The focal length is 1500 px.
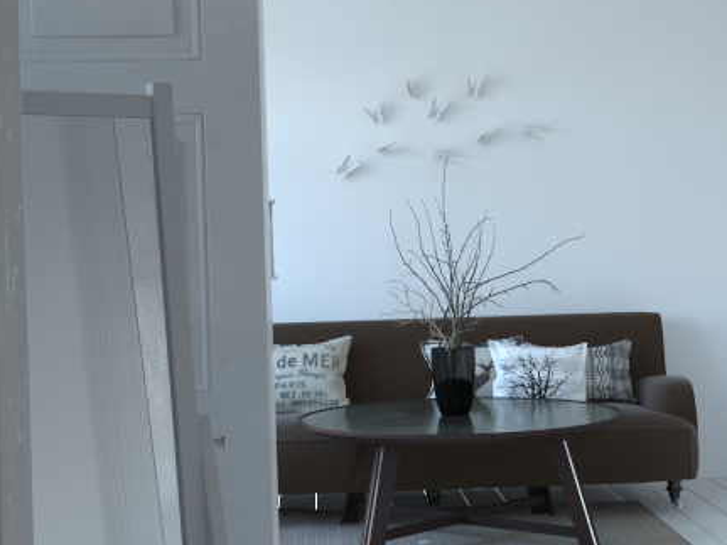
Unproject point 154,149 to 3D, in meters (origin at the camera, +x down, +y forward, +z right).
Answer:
(-0.22, 2.66, -0.37)

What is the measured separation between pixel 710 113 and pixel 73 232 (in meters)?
5.35

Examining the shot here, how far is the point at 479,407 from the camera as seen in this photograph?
6.30 meters

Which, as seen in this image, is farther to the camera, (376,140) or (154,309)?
(376,140)

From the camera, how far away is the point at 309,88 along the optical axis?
24.0 feet

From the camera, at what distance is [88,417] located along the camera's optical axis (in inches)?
99.6

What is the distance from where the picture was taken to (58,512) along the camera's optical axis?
97.7 inches

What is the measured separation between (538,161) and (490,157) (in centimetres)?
24

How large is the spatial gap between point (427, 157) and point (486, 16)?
76 centimetres

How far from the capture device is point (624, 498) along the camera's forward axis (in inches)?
271

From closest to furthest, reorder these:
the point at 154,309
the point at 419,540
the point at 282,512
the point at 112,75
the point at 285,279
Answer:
the point at 154,309 → the point at 112,75 → the point at 419,540 → the point at 282,512 → the point at 285,279

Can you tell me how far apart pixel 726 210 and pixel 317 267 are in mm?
2027

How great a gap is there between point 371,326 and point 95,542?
462cm

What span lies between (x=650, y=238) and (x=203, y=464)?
16.6 feet

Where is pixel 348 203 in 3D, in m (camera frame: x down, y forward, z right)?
(-0.34, 7.32, -0.08)

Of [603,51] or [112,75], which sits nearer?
[112,75]

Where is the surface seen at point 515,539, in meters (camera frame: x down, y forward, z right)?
(1.06, 6.01, 0.60)

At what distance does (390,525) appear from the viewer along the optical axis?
20.9ft

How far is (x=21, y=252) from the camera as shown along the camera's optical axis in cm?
60

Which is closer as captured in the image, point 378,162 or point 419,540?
point 419,540

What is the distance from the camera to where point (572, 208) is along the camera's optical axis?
7.35m

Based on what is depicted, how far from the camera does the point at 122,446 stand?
2561mm

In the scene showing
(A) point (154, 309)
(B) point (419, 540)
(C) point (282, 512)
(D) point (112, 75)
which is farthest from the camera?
(C) point (282, 512)
